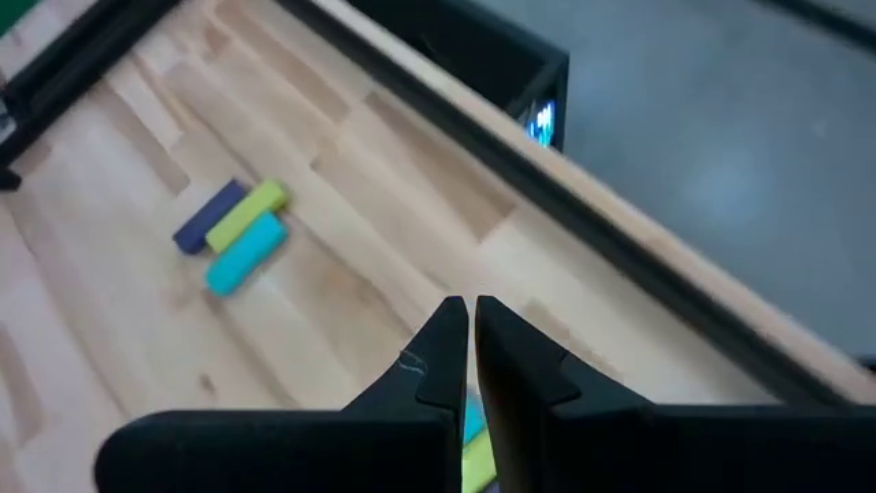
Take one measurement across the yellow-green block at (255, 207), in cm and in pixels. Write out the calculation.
Real size: about 7.8 cm
Opposite edges: (209, 243), (283, 186)
Size in pixels = sqrt((283 - 209)^2 + (243 - 186)^2) = 93 px
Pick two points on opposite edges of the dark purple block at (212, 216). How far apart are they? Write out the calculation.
Real size: about 7.5 cm
Opposite edges: (181, 249), (242, 187)
Size in pixels = sqrt((242 - 181)^2 + (249 - 187)^2) = 87 px
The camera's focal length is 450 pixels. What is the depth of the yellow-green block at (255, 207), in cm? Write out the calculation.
Distance from the camera = focal length * real size / size in pixels = 450 * 7.8 / 93 = 37.7 cm
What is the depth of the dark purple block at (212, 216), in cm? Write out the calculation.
Distance from the camera = focal length * real size / size in pixels = 450 * 7.5 / 87 = 38.8 cm
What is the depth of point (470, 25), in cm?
78.7
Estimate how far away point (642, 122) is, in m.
1.213
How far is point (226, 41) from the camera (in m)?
0.462
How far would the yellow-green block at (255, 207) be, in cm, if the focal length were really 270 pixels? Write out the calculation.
Distance from the camera = focal length * real size / size in pixels = 270 * 7.8 / 93 = 22.6 cm
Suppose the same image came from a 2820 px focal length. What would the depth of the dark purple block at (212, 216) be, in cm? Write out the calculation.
Distance from the camera = focal length * real size / size in pixels = 2820 * 7.5 / 87 = 243.1 cm
